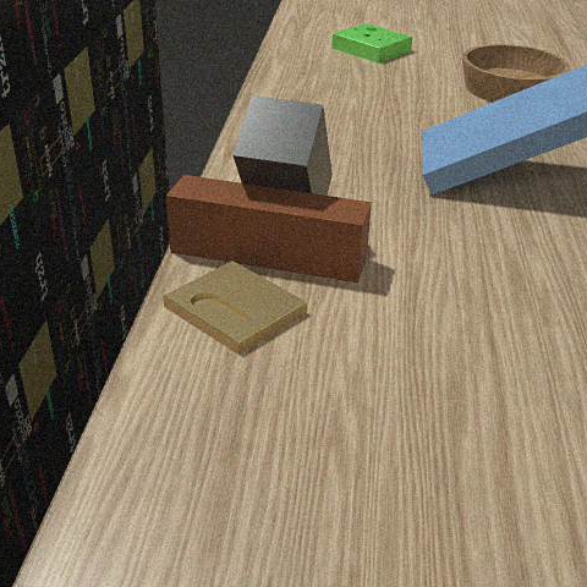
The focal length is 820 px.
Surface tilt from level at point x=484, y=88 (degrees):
75 deg
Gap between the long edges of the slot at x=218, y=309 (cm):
1.7 centimeters
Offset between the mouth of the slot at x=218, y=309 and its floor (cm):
0.3 centimeters
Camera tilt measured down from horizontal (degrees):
35 deg
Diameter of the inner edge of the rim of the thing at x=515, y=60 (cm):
9.9 centimeters
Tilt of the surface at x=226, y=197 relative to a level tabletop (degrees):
0 deg
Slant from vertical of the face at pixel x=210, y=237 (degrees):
0 deg
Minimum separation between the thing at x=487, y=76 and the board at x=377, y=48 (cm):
8.9 centimeters
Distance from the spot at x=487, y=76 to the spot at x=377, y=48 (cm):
14.7 centimeters
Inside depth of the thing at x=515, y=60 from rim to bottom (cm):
2.3 centimeters
